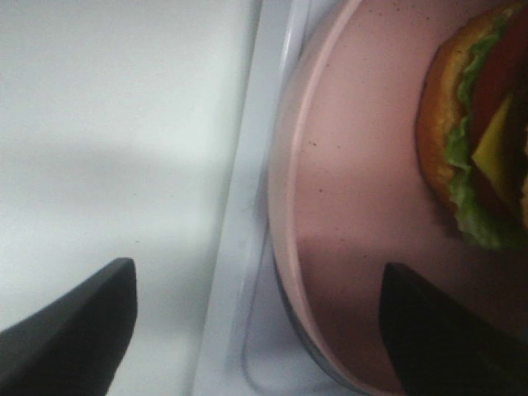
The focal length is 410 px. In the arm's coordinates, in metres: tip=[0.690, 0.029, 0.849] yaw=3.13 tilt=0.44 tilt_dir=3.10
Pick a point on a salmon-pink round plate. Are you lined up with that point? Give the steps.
Salmon-pink round plate: at (355, 209)
Where the gripper would land: (169, 173)
Gap right in the picture ≈ 0.069 m
Gap up in the picture ≈ -0.007 m
Picture right, in the arm's axes = (cos(yaw), sin(yaw)) = (cos(3.13), sin(3.13)) = (-1.000, 0.012)
Picture up, in the arm's axes = (-sin(yaw), cos(yaw)) = (-0.012, -1.000)
Move = gap right * picture right + gap up * picture up = 0.069 * (-1.000, 0.012) + (-0.007) * (-0.012, -1.000) = (-0.069, 0.008) m
New position = tip + move = (0.690, 0.029) + (-0.069, 0.008) = (0.621, 0.037) m
Length of the move = sqrt((-0.069)^2 + 0.008^2) = 0.069 m
Lined up (within 0.02 m)? 0.069 >= 0.02, so no
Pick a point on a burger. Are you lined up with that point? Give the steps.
Burger: at (472, 121)
Where the gripper would land: (169, 173)
Gap right in the picture ≈ 0.104 m
Gap up in the picture ≈ 0.035 m
Picture right, in the arm's axes = (cos(yaw), sin(yaw)) = (cos(3.13), sin(3.13)) = (-1.000, 0.012)
Picture up, in the arm's axes = (-sin(yaw), cos(yaw)) = (-0.012, -1.000)
Move = gap right * picture right + gap up * picture up = 0.104 * (-1.000, 0.012) + 0.035 * (-0.012, -1.000) = (-0.104, -0.034) m
New position = tip + move = (0.690, 0.029) + (-0.104, -0.034) = (0.586, -0.005) m
Length of the move = sqrt((-0.104)^2 + (-0.034)^2) = 0.109 m
Lined up (within 0.02 m)? 0.109 >= 0.02, so no
